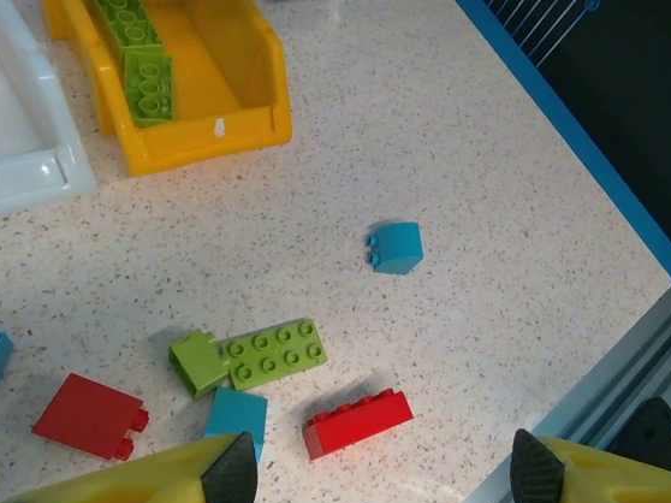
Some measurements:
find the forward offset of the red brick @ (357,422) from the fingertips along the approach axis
6 inches
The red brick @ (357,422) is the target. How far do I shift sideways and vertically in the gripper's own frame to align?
left 1 inch / down 5 inches
